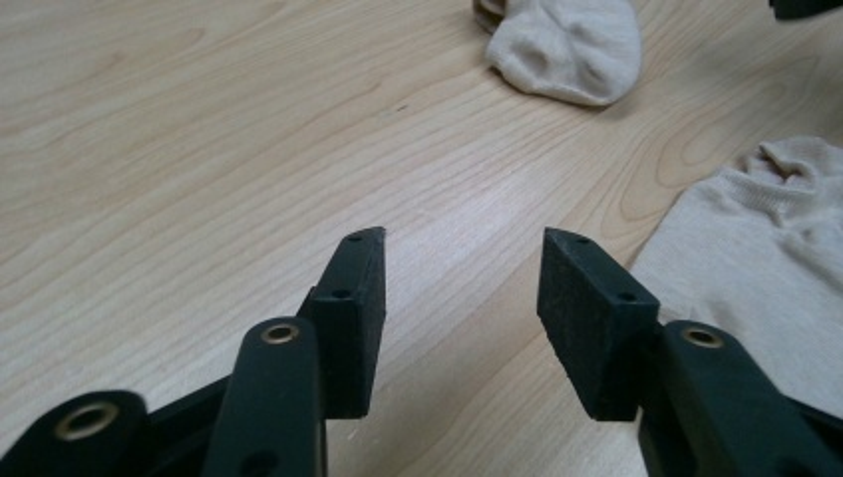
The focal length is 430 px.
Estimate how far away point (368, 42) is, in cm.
23.8
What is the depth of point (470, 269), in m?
0.16
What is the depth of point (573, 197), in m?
0.18
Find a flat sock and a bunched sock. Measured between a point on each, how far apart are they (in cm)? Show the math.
Flat sock: at (756, 289), depth ≈ 16.4 cm
Bunched sock: at (565, 44), depth ≈ 21.9 cm
Gap across the image ≈ 13.0 cm
Depth gap = 21.9 - 16.4 = 5.5 cm
Distance = sqrt(gap across the image^2 + depth gap^2) = sqrt(13.0^2 + 5.5^2) = 14.1 cm
